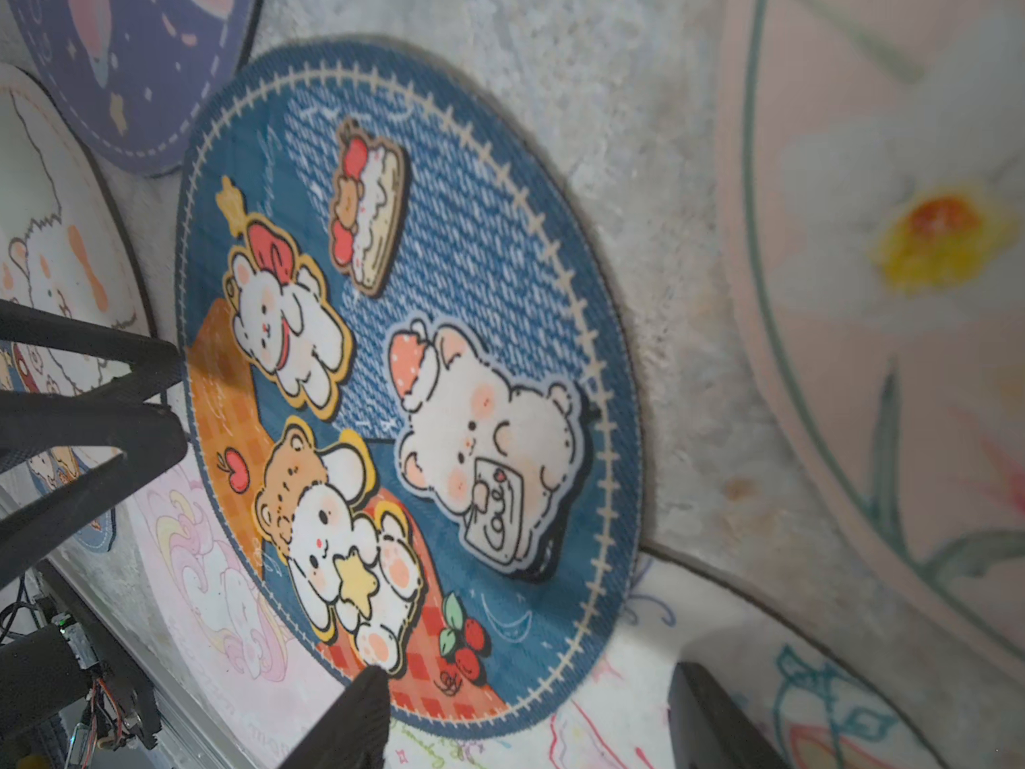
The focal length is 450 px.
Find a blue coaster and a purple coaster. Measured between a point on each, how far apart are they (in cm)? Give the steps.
Blue coaster: pixel (415, 397), depth ≈ 11.9 cm
Purple coaster: pixel (137, 60), depth ≈ 14.3 cm
Difference across the image ≈ 13.8 cm
Depth difference = 14.3 - 11.9 = 2.4 cm
Total distance = √(difference across the image² + depth difference²) = √(13.8² + 2.4²) = 14.0 cm
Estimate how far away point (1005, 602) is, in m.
0.07
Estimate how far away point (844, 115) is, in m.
0.06
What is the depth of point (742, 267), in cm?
7.2
